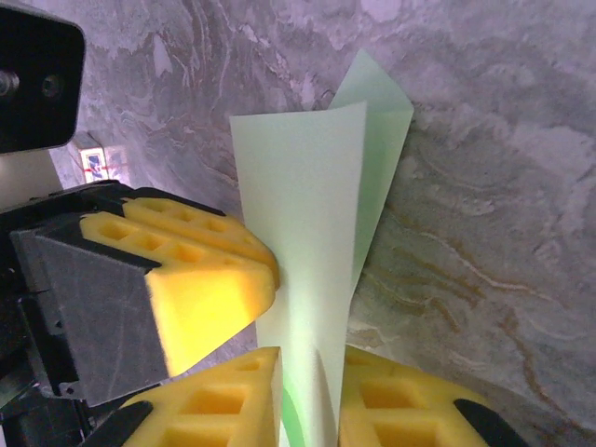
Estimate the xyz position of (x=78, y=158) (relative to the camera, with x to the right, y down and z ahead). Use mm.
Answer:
(-194, -57, 317)

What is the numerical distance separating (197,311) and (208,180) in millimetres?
73

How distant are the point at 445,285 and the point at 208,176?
0.11 meters

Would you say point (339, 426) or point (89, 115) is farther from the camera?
point (89, 115)

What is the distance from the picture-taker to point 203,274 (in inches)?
4.15

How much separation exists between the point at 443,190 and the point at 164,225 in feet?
0.31

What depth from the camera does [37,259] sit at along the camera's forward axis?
0.11 metres

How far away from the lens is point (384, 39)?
0.250 feet

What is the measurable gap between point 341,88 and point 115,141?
24.0 cm

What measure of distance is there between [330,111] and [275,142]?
0.03 metres

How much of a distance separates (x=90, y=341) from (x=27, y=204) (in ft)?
0.17

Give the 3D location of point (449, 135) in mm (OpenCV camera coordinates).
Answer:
(29, -17, 71)

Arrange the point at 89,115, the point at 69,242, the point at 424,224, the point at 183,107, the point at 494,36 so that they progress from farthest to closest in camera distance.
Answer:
1. the point at 89,115
2. the point at 183,107
3. the point at 69,242
4. the point at 424,224
5. the point at 494,36

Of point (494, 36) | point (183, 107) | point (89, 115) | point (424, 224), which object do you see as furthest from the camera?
point (89, 115)

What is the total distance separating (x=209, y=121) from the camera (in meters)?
0.15

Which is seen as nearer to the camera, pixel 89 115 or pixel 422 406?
pixel 422 406

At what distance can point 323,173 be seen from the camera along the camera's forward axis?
0.314ft

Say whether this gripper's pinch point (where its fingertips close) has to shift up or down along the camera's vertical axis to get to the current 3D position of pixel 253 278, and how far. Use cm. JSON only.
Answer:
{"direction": "up", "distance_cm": 1.8}

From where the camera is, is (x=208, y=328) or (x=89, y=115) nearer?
(x=208, y=328)

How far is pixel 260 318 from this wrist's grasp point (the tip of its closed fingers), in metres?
0.06

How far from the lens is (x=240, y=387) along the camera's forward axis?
0.231 ft

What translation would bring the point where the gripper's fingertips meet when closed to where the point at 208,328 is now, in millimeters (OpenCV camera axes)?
(-29, -4, 16)

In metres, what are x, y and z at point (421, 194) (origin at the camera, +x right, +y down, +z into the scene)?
(0.027, -0.006, 0.079)

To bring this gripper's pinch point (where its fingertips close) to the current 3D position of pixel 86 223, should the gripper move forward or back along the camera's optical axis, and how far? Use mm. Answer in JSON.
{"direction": "forward", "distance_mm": 21}

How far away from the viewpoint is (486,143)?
0.216 feet

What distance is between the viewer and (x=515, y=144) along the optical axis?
0.203 ft

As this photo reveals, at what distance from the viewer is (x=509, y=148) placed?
63 mm
